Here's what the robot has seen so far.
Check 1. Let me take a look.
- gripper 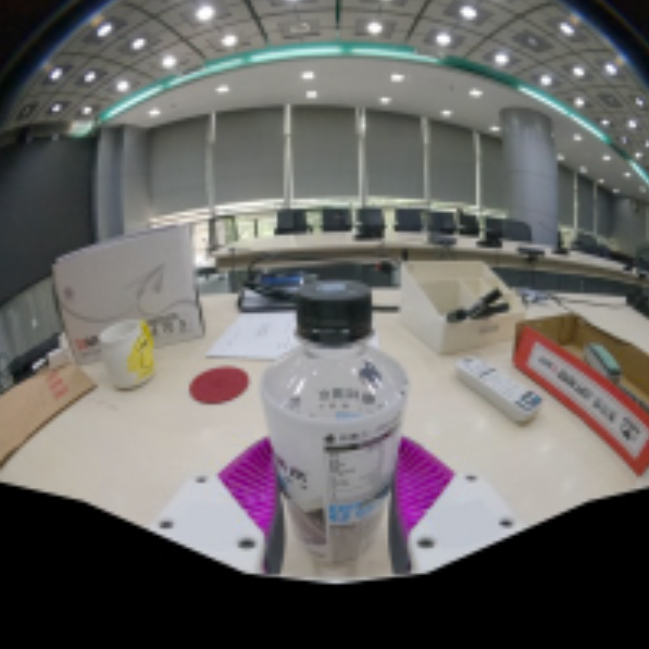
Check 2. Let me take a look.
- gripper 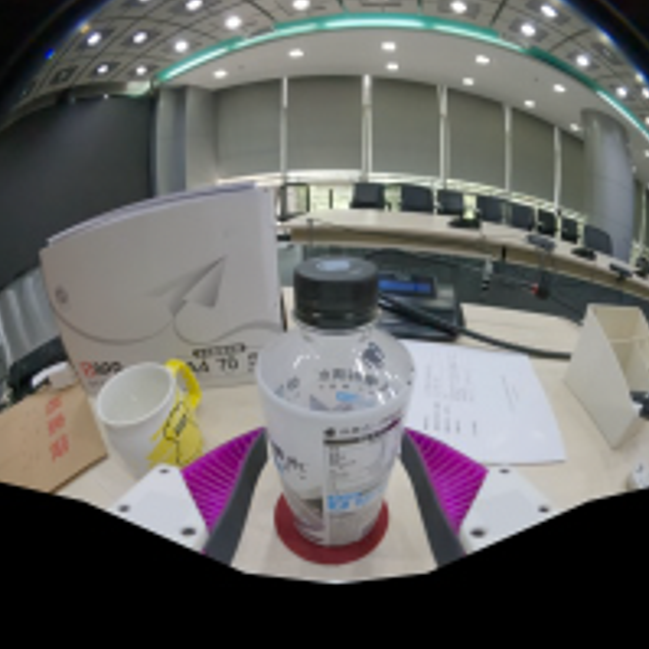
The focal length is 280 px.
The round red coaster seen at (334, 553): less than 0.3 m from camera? yes
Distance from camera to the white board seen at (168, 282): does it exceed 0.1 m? yes
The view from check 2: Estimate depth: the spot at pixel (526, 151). 3.61 m
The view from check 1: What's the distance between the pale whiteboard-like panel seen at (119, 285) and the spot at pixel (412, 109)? 5.70 m
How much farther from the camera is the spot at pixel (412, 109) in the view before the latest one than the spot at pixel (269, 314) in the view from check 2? 3.69 m
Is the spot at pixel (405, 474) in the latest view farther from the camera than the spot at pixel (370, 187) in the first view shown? no
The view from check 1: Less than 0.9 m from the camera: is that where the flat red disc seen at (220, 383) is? yes
